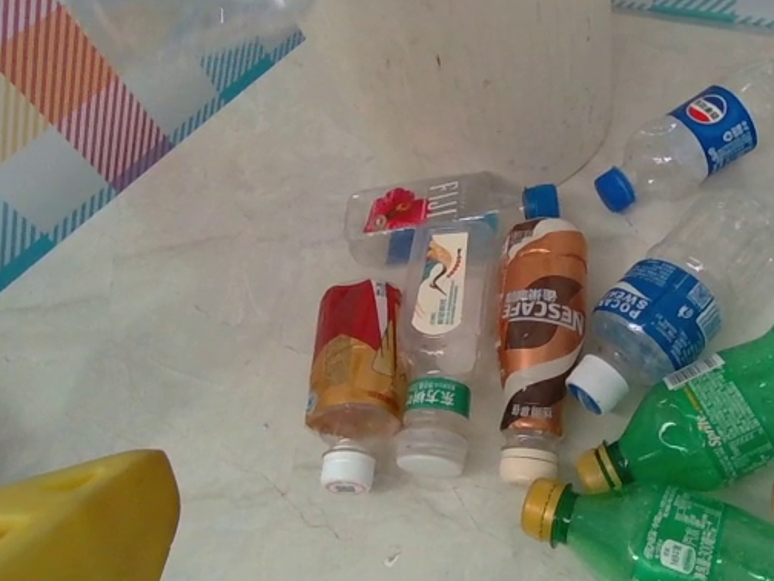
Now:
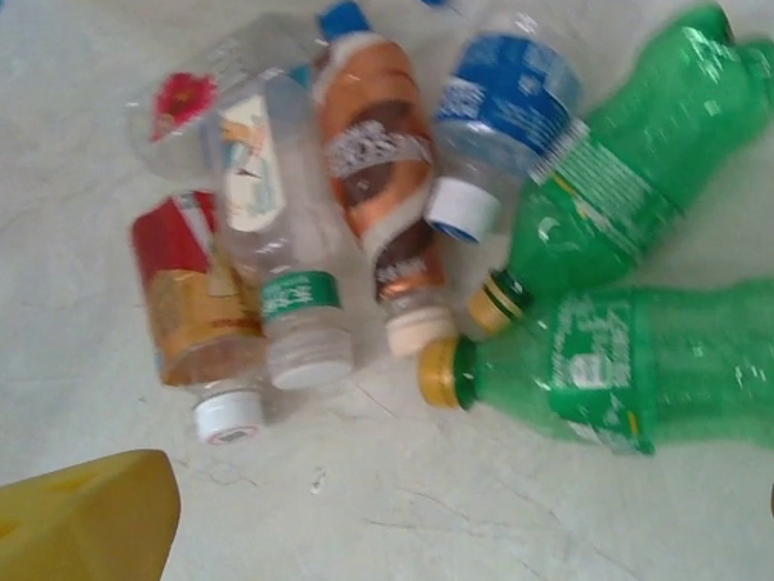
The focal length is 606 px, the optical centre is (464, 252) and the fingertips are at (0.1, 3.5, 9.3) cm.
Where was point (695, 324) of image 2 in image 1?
[768, 553]
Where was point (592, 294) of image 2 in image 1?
[690, 494]
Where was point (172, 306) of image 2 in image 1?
[341, 365]
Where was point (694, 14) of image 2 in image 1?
out of view
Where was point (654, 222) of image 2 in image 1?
[756, 457]
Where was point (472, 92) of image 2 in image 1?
[638, 300]
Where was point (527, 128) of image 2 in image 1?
[673, 343]
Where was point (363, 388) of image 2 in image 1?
[458, 492]
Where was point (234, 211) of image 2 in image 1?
[418, 313]
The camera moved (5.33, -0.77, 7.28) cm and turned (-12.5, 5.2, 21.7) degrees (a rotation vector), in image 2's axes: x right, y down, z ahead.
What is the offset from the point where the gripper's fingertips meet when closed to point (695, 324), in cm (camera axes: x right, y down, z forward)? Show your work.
Same point in image 1: (768, 553)
Lens distortion: too large to triangulate
Depth by eye ~ 20.8 cm
Right of the camera = (x - centre x) * depth / focal length = (695 - 464) * 20.8 / 606 = 7.9 cm
Down from the camera = (y - centre y) * depth / focal length = (324 - 252) * 20.8 / 606 = 2.5 cm
From the fingertips = (right, down, depth) - fingertips = (7.9, 2.5, 20.8) - (0.1, 3.5, 9.3) = (7.8, -1.0, 11.5) cm
Is that point where the fingertips would close? no
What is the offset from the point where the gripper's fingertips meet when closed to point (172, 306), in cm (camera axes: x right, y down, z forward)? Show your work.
Same point in image 1: (341, 365)
Lens distortion: small
Corrected for the turn = (341, 365) rotated by (12.5, -5.2, -21.7) degrees = (313, 283)
Parallax in x = 313 - 172 = 141 px
Pixels from centre = 313 - 464 = -151 px
Depth = (focal length * move right - pixels from centre * move ahead) / parallax = (606 * 5.33 - (-151) * 7.28) / 141 = (3229.98 - (-1099.28)) / 141 = 4329.26 / 141 = 30.7 cm
Right of the camera = (x - centre x) * depth / focal length = (172 - 464) * 30.7 / 606 = -14.8 cm
Down from the camera = (y - centre y) * depth / focal length = (306 - 252) * 30.7 / 606 = 2.7 cm
From the fingertips = (right, down, depth) - fingertips = (-14.8, 2.7, 30.7) - (0.1, 3.5, 9.3) = (-14.9, -0.8, 21.4) cm
Is that point where the fingertips would close? no
